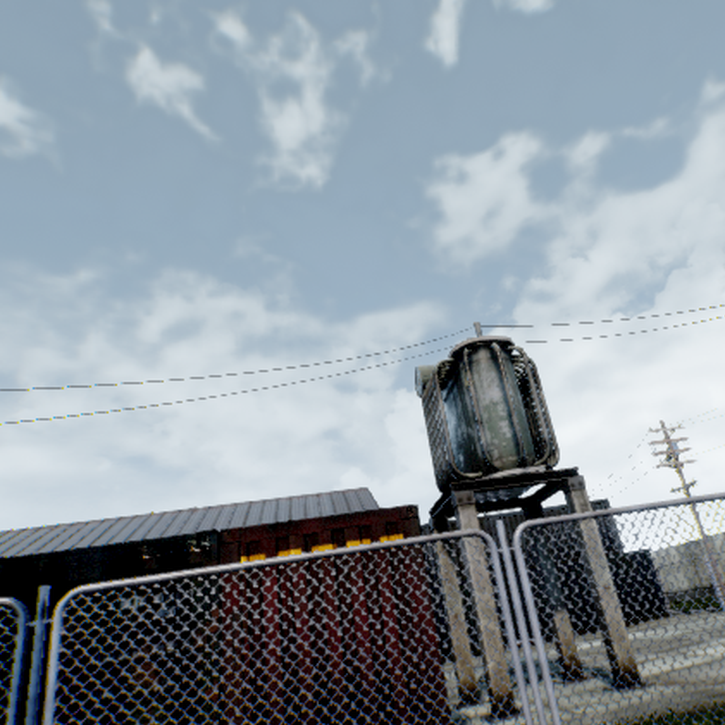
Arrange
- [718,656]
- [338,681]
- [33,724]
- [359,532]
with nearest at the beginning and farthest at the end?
[33,724]
[338,681]
[359,532]
[718,656]

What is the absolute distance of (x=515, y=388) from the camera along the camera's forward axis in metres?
10.7

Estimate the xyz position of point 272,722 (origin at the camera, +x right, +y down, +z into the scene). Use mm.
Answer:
(-976, 4205, 6308)

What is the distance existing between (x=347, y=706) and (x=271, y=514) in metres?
52.2

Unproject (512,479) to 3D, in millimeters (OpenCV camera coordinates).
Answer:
(2798, 2245, 9686)

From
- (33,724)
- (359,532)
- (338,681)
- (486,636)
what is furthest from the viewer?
(486,636)

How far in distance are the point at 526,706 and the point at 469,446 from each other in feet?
22.1

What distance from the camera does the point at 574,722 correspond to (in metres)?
6.60

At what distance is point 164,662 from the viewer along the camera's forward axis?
6586 millimetres

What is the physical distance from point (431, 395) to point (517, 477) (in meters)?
2.66

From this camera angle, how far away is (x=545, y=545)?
1110 centimetres

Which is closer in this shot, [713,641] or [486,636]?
[486,636]

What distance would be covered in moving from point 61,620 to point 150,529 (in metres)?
55.4

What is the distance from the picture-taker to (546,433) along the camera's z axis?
9.92 m

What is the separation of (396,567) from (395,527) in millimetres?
519

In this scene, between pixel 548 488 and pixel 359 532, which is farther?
pixel 548 488

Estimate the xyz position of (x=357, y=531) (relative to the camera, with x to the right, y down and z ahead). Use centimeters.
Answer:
(-1, 235, 736)

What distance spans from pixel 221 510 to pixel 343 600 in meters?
56.3

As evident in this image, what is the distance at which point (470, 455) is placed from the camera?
10.8 m

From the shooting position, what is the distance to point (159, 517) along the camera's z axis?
5956 cm

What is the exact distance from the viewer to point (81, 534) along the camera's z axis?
55.9 meters

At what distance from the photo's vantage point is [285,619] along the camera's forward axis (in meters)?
6.85

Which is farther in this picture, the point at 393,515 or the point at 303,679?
the point at 393,515
